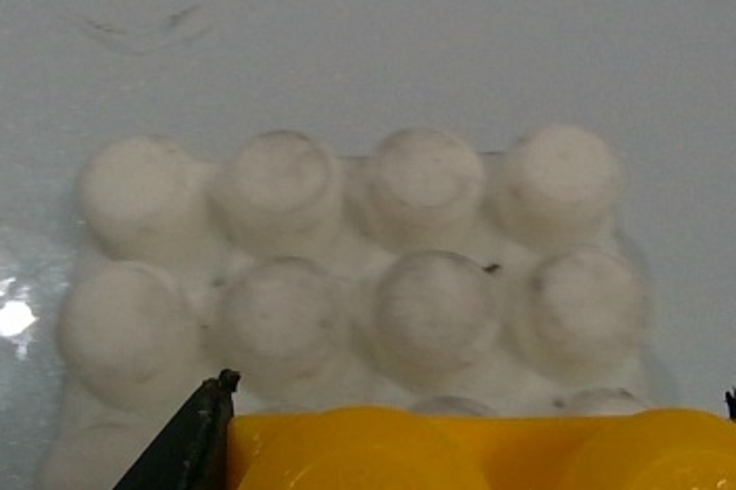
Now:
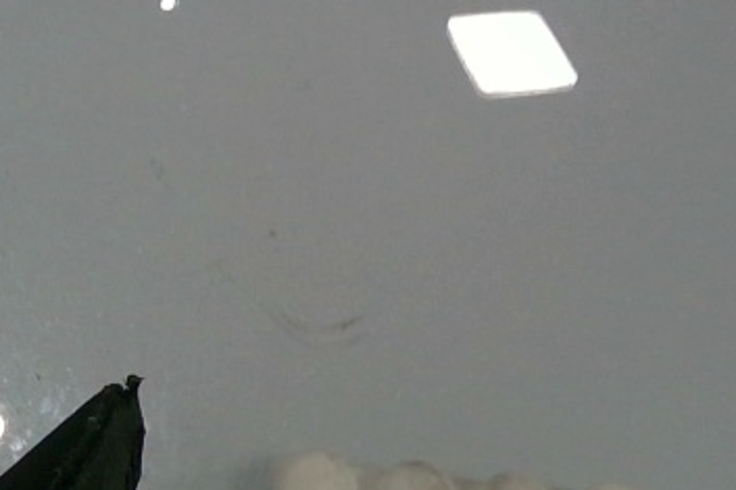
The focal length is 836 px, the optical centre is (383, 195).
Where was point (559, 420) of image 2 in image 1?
[493, 75]
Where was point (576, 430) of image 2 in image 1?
[515, 84]
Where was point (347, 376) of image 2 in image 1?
[205, 63]
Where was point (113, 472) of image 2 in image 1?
on the gripper
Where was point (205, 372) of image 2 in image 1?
[15, 85]
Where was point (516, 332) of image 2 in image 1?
out of view
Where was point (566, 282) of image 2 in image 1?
out of view
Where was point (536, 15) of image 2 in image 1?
out of view
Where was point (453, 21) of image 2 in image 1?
out of view
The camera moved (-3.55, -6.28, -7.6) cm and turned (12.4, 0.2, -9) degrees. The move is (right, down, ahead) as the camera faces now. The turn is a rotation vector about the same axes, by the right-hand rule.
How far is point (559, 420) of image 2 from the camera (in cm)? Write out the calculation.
Match in image 1: (493, 75)
Lens distortion: small
Corrected for the turn = (493, 75) rotated by (-12.4, -0.2, 9) degrees = (493, 274)
Shift in y = 274 − 420 = -146 px
Pixels from centre = 274 − 195 = 79 px
Depth = (focal length × move down − pixels from centre × move ahead) ÷ shift = (836 × (-6.28) − 79 × (-7.6)) ÷ (-146) = (-5250.08 − (-600.4)) ÷ (-146) = -4649.68 ÷ (-146) = 31.8 cm
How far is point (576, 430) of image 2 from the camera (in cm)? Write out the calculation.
Match in image 1: (515, 84)
Lens distortion: small
Corrected for the turn = (515, 84) rotated by (-12.4, -0.2, 9) degrees = (513, 287)
Shift in y = 287 − 430 = -143 px
Pixels from centre = 287 − 195 = 92 px
Depth = (focal length × move down − pixels from centre × move ahead) ÷ shift = (836 × (-6.28) − 92 × (-7.6)) ÷ (-143) = (-5250.08 − (-699.2)) ÷ (-143) = -4550.88 ÷ (-143) = 31.8 cm
